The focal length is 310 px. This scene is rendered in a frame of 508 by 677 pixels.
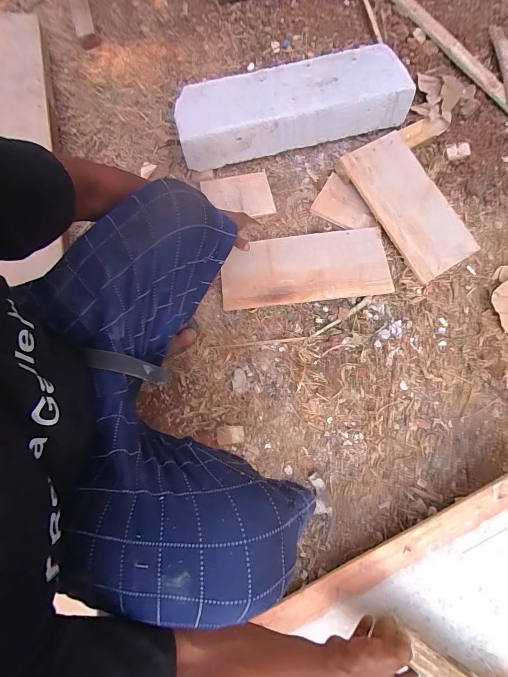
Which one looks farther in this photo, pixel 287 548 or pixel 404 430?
pixel 404 430

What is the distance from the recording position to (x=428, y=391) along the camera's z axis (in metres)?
0.698

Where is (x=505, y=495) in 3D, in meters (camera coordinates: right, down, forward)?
(0.432, 0.269, 0.536)

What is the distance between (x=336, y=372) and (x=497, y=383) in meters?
0.359

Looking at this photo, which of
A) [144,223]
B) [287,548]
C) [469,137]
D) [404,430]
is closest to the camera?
[287,548]

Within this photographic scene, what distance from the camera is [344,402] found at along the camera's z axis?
27.31 inches

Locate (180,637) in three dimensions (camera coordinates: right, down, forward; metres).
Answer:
(-0.078, 0.317, 0.332)

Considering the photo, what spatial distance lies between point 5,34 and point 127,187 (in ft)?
3.536

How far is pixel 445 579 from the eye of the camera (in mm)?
537

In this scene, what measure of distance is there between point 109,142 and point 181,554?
3.724ft

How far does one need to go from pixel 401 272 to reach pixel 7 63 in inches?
50.69

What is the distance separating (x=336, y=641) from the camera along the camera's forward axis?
0.439 meters

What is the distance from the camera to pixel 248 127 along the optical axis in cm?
81.7

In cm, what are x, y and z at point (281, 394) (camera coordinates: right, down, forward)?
(6.2, 12.6, 70.6)

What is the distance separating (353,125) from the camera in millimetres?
871

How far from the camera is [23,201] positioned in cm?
32.5

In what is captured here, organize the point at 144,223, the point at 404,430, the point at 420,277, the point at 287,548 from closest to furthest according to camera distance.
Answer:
the point at 287,548, the point at 144,223, the point at 404,430, the point at 420,277

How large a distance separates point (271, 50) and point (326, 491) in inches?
53.45

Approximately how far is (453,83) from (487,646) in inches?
53.26

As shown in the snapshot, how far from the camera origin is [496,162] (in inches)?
34.56

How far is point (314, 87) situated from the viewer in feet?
2.754

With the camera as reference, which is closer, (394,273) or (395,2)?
(394,273)
